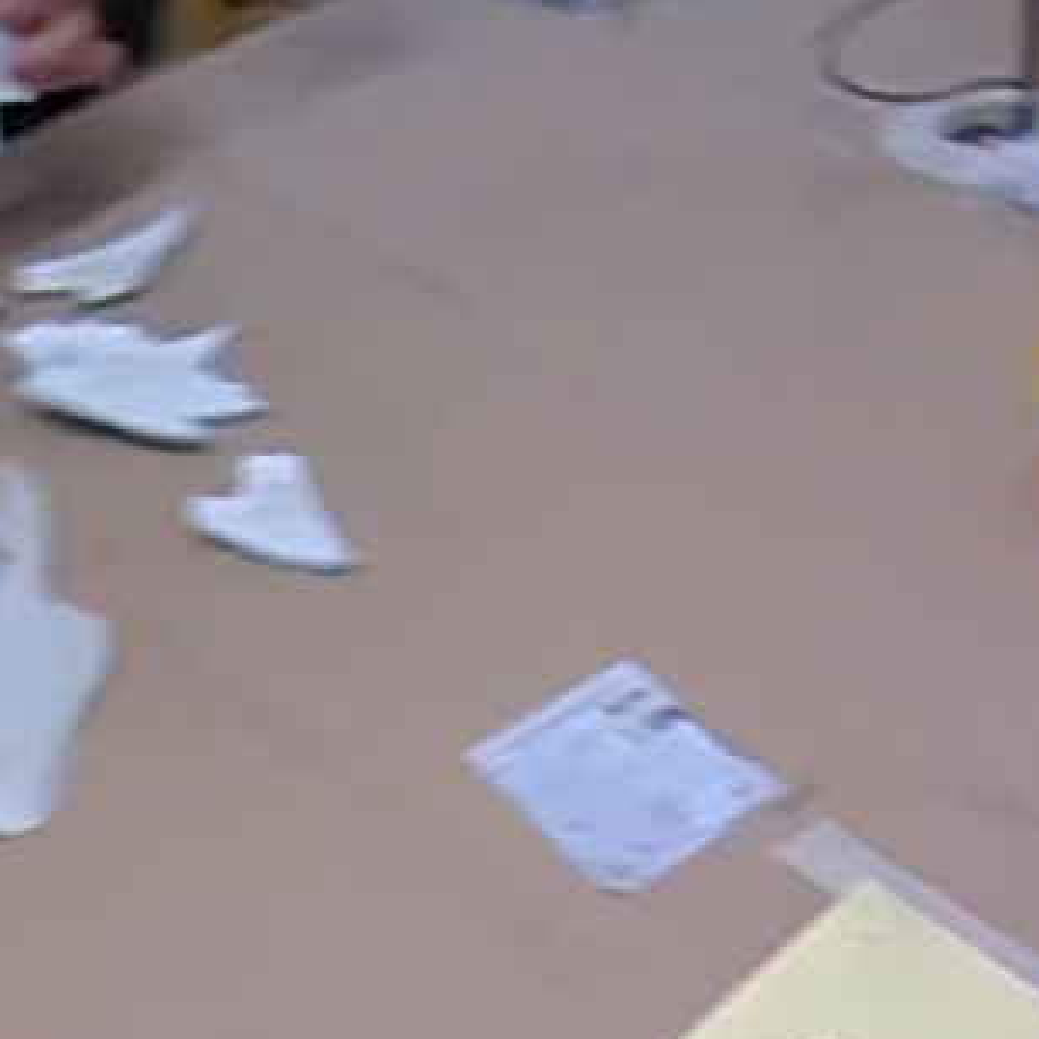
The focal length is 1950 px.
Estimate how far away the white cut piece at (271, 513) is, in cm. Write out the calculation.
Endpoints: (186, 521), (338, 522)
Physical size ≈ 6.1 cm
Apparent size = √((338 − 186)² + (522 − 521)²) = 152 px
Distance from the camera = focal length × physical size ÷ apparent size = 1950 × 6.1 ÷ 152 = 78.3 cm
